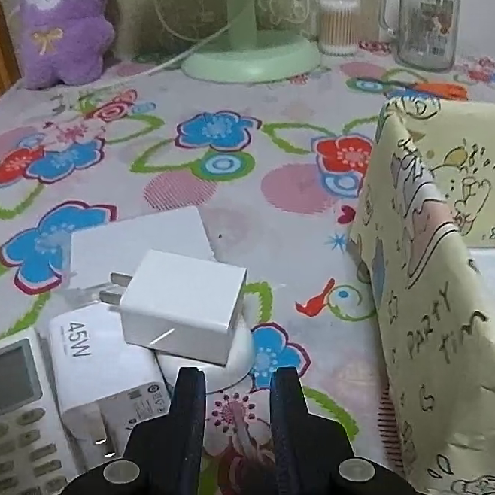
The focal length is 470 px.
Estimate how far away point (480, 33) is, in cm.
59.9
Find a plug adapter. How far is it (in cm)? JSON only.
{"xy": [181, 303], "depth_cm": 18.5}
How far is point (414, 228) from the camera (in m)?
0.150
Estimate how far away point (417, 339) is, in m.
0.144
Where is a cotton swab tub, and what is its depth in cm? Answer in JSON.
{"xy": [338, 26], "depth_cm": 53.8}
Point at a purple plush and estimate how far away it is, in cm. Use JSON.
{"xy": [64, 1], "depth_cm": 49.3}
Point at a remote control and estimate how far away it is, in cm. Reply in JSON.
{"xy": [15, 411], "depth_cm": 18.3}
